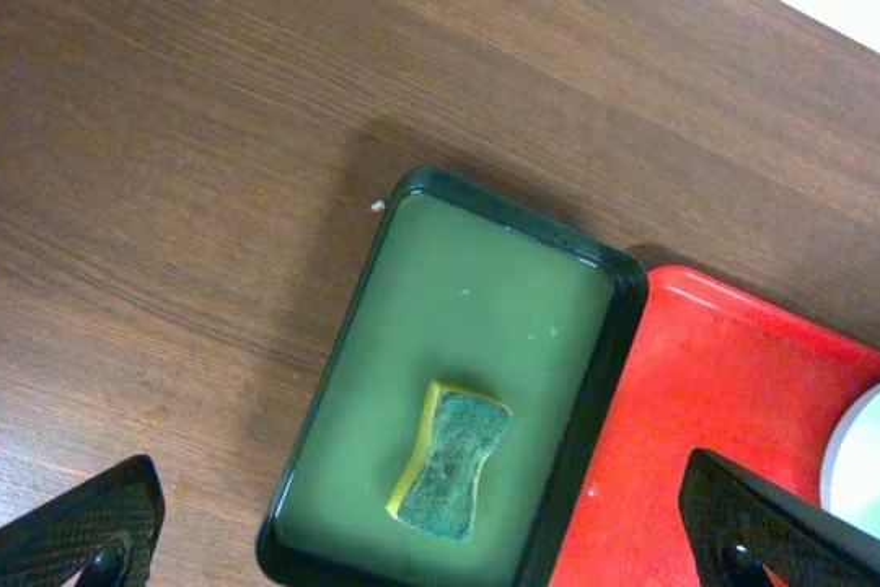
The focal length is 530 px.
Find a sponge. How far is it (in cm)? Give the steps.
Location: (465, 421)
Edges: (425, 530), (474, 393)
Span in pixels = sqrt((474 - 425)**2 + (530 - 393)**2) = 145 px
Real span ~ 9.3 cm
Depth = focal length * real span / span in pixels = 530 * 9.3 / 145 = 34.0 cm
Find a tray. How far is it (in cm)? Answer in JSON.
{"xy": [743, 382], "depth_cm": 41.4}
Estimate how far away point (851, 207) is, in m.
0.441
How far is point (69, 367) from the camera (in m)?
0.329
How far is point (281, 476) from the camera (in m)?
0.323
